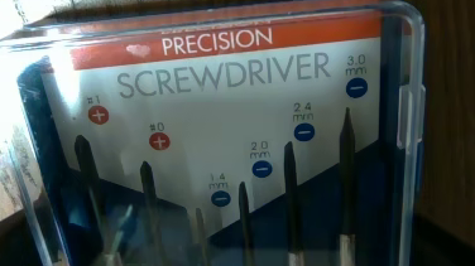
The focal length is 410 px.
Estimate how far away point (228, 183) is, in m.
0.088
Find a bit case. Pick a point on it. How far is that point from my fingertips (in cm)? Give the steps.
Where the fingertips would meet: pixel (221, 232), depth ~ 9.5 cm
Bit case: pixel (198, 111), depth ~ 8.4 cm
Ahead = object depth - fingertip depth = 8.4 - 9.5 = -1.1 cm
Right of the fingertips ~ -0.4 cm
Down from the fingertips ~ -2.9 cm
Total distance = sqrt(ahead**2 + right**2 + down**2) = sqrt((-1.1)**2 + (-0.4)**2 + (-2.9)**2) = 3.1 cm
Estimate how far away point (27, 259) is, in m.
0.085
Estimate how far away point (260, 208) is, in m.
0.088
